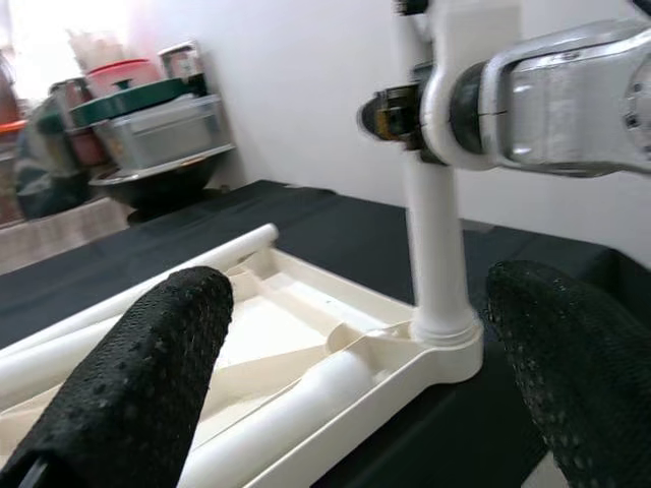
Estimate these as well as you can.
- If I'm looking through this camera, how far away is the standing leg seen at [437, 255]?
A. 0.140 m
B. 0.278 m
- B. 0.278 m
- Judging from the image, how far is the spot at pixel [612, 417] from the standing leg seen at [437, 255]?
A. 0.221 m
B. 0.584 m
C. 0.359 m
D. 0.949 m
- A. 0.221 m
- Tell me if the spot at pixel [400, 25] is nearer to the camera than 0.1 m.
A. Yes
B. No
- B. No
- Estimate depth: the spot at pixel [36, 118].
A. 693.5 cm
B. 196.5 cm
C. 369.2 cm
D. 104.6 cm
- D. 104.6 cm
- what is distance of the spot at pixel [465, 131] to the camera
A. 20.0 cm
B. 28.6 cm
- A. 20.0 cm
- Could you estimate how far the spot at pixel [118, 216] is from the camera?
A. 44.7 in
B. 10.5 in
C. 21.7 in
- A. 44.7 in
